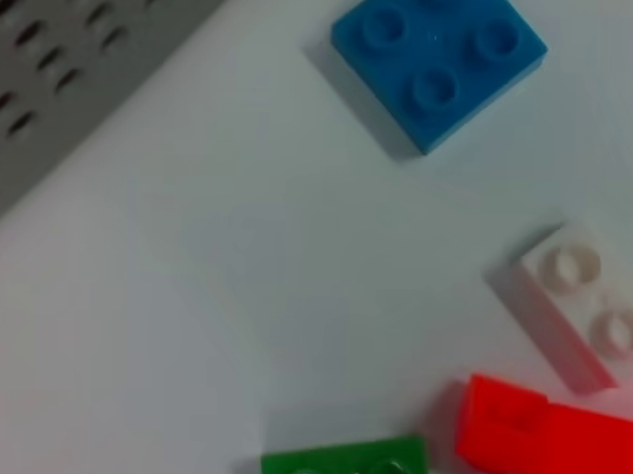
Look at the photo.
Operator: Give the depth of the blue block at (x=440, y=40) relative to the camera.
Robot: The distance between the lens and the blue block at (x=440, y=40) is 19.8 centimetres.
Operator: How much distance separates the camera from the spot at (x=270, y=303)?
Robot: The camera is separated from the spot at (x=270, y=303) by 20.1 centimetres.
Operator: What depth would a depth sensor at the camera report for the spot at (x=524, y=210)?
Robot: From the viewpoint of this photo, the spot at (x=524, y=210) is 20.3 centimetres away.
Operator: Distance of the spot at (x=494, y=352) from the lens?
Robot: Along the camera's viewing axis, the spot at (x=494, y=352) is 19.9 centimetres out.
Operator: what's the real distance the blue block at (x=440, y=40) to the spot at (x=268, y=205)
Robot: Straight-line distance, the blue block at (x=440, y=40) to the spot at (x=268, y=205): 4.7 centimetres.
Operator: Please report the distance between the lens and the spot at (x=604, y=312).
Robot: The distance from the camera to the spot at (x=604, y=312) is 19.0 centimetres.
